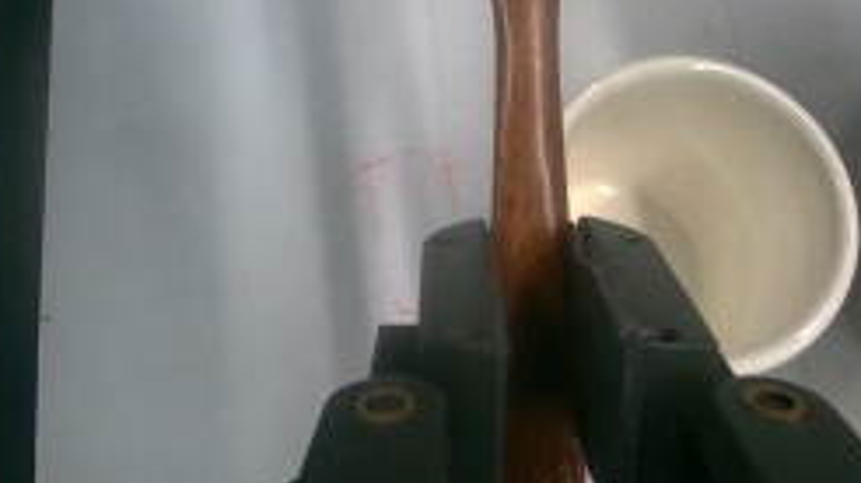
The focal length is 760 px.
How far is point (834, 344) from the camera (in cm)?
20.7
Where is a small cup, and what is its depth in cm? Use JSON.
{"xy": [715, 197], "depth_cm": 18.1}
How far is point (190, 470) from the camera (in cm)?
18.7
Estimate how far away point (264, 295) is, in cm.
19.9
